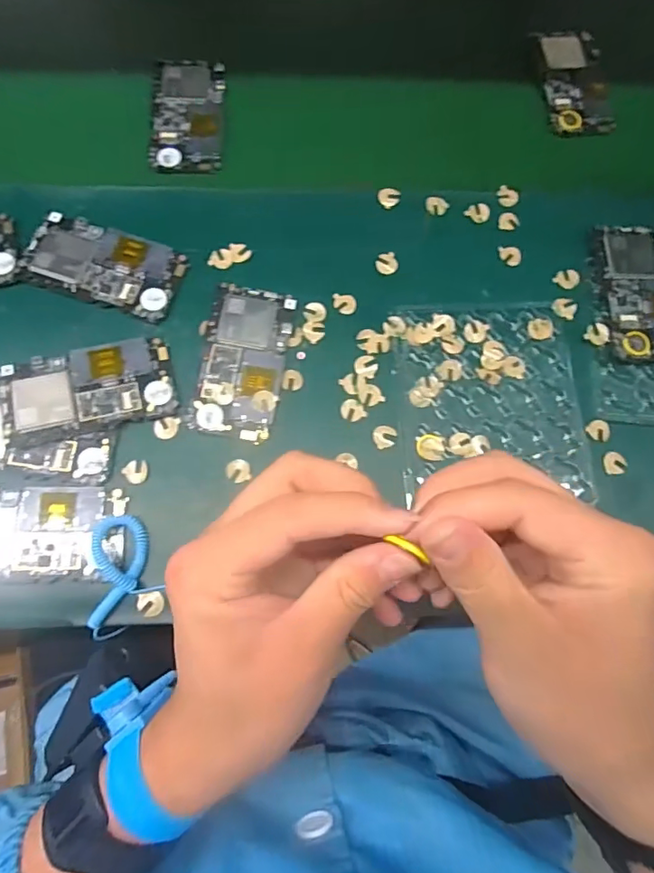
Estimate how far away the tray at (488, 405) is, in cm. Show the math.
Endpoints: (395, 410), (581, 410)
Actual size ≈ 14.8 cm
Size in pixels = 581 - 395 = 186 px
Focal length ≈ 520 px
Depth = focal length · actual size / size in pixels = 520 · 14.8 / 186 = 41.4 cm
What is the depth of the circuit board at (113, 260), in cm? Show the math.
Endpoints: (28, 242), (177, 291)
Actual size ≈ 12.8 cm
Size in pixels = √((177 - 28)² + (291 - 242)²) = 157 px
Depth = focal length · actual size / size in pixels = 520 · 12.8 / 157 = 42.4 cm
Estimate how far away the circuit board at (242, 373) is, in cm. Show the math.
Endpoints: (257, 290), (227, 433)
Actual size ≈ 11.6 cm
Size in pixels = √((257 - 227)² + (433 - 290)²) = 146 px
Depth = focal length · actual size / size in pixels = 520 · 11.6 / 146 = 41.3 cm
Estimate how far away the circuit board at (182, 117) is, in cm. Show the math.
Endpoints: (190, 61), (184, 173)
Actual size ≈ 10.5 cm
Size in pixels = √((190 - 184)² + (173 - 61)²) = 112 px
Depth = focal length · actual size / size in pixels = 520 · 10.5 / 112 = 48.8 cm
